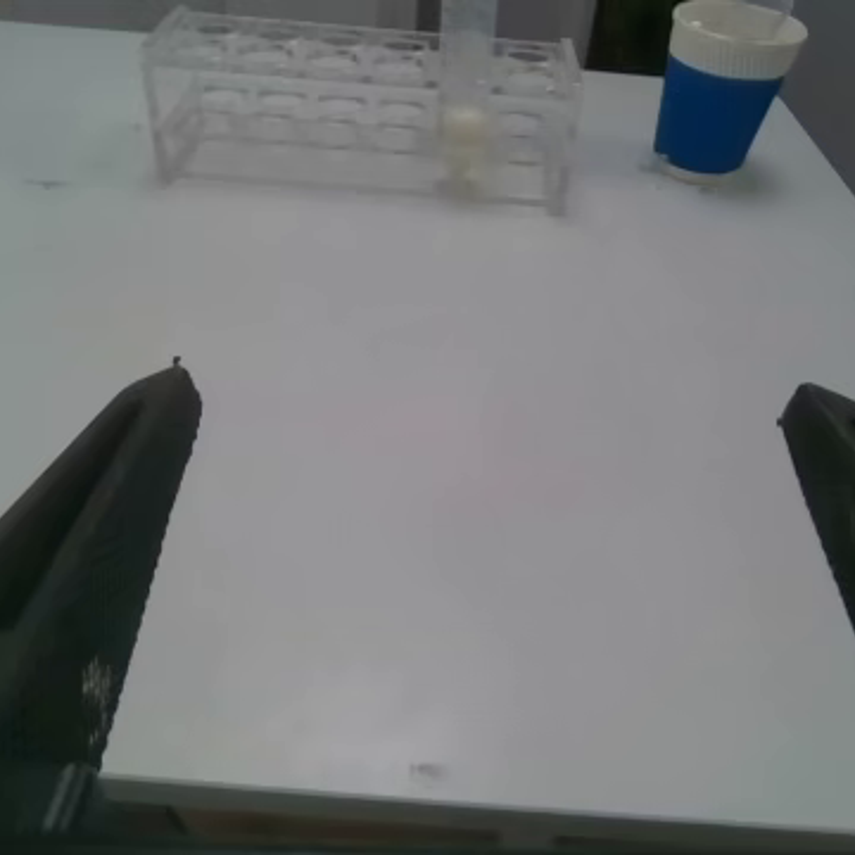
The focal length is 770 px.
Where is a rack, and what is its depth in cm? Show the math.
Pixel: (338, 86)
Endpoints: (145, 90), (576, 127)
Size in pixels = √((576 - 145)² + (127 - 90)²) = 433 px
True size ≈ 24.2 cm
Depth = focal length × true size / size in pixels = 770 × 24.2 / 433 = 43.0 cm
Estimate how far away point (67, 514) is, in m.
0.088
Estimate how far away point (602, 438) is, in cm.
31.9
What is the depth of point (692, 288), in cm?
40.2
